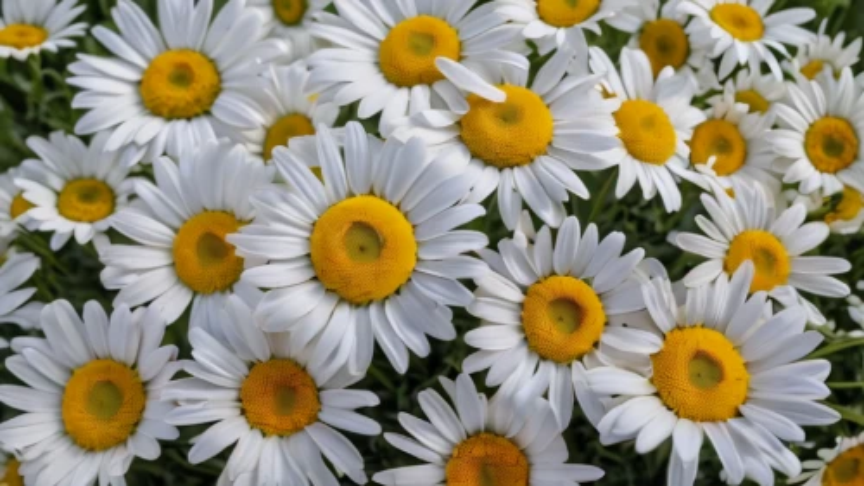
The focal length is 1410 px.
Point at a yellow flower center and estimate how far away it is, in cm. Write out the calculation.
Position in the image: (363, 249)
Edges: (327, 210), (400, 286)
Apparent size = sqrt((400 - 327)**2 + (286 - 210)**2) = 105 px
Physical size ~ 2.4 cm
Distance = focal length * physical size / apparent size = 1410 * 2.4 / 105 = 32.2 cm
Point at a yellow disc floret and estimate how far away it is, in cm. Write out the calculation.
Position in the image: (279, 398)
Edges: (244, 381), (317, 415)
Apparent size = sqrt((317 - 244)**2 + (415 - 381)**2) = 81 px
Physical size ~ 1.9 cm
Distance = focal length * physical size / apparent size = 1410 * 1.9 / 81 = 33.1 cm
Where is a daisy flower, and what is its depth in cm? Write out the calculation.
Position in the image: (362, 248)
Edges: (265, 327), (462, 168)
Apparent size = sqrt((462 - 265)**2 + (327 - 168)**2) = 253 px
Physical size ~ 5.8 cm
Distance = focal length * physical size / apparent size = 1410 * 5.8 / 253 = 32.3 cm
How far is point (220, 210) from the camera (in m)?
0.35
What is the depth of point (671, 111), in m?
0.37
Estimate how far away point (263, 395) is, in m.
0.33
